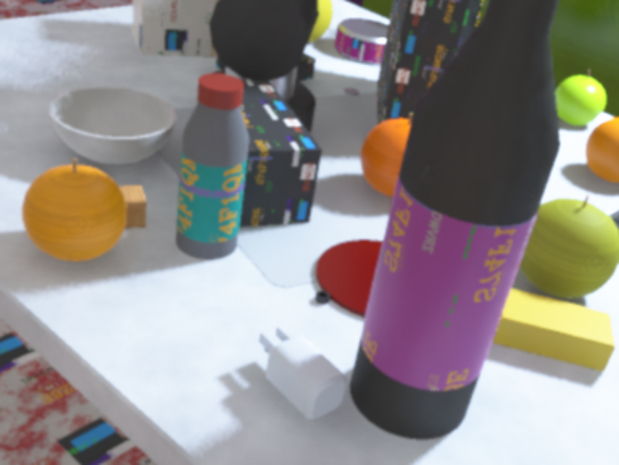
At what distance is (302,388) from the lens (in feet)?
1.469

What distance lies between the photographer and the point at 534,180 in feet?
1.218

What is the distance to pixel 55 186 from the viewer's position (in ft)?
1.719

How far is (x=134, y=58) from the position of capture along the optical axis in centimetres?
88.7

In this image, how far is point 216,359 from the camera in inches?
19.38

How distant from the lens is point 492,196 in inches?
14.53

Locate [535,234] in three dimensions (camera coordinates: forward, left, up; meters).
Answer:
(0.579, -0.171, -0.002)

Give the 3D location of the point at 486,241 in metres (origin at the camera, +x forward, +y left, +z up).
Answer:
(0.383, -0.088, -0.004)

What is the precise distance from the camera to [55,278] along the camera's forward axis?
0.538 m

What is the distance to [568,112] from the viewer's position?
908 mm

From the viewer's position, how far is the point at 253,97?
0.673 meters
